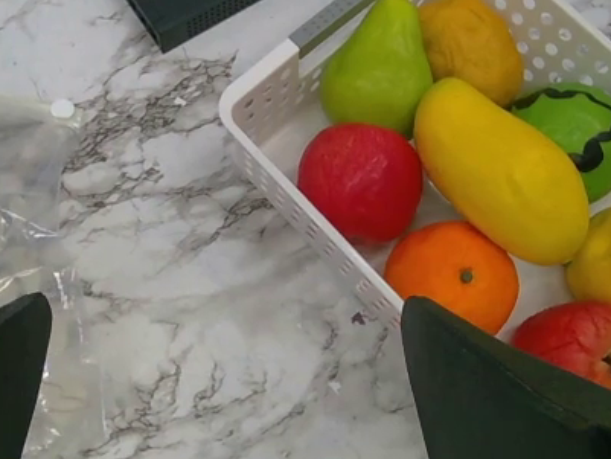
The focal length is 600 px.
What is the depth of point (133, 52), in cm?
43.9
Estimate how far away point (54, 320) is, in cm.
38.8
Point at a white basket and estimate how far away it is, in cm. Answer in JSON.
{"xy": [271, 115], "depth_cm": 39.1}
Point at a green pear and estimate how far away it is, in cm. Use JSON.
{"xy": [377, 77], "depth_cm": 36.0}
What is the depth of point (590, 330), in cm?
32.5
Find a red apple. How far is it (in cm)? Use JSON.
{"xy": [360, 171], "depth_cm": 33.6}
